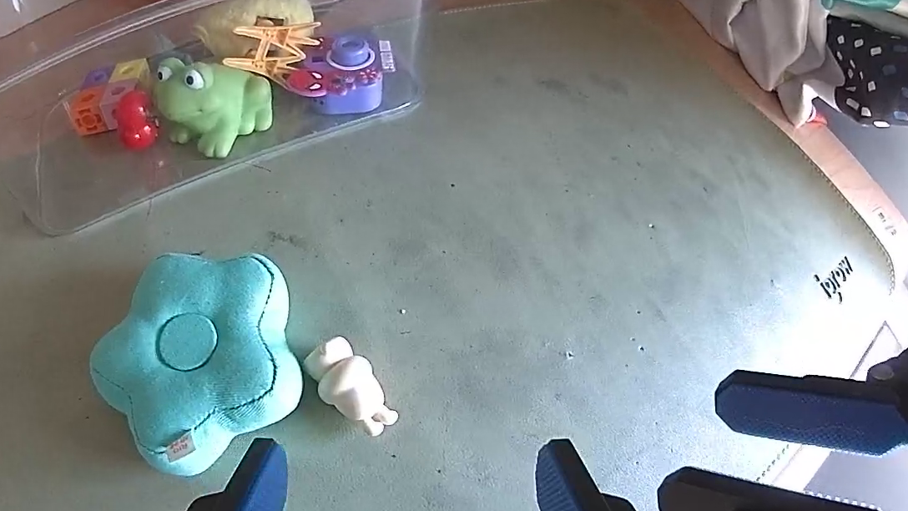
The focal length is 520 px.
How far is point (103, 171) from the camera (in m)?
0.193
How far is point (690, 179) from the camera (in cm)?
25.5
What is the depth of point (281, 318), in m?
0.177
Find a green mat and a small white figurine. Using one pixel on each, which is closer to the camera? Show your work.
Green mat: at (576, 238), depth ≈ 22.5 cm
Small white figurine: at (348, 384), depth ≈ 16.6 cm
Depths: 16.6 < 22.5
Closer to the camera: small white figurine
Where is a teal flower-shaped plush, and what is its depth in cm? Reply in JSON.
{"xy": [200, 359], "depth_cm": 15.8}
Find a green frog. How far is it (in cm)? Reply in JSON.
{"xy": [213, 104], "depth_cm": 20.5}
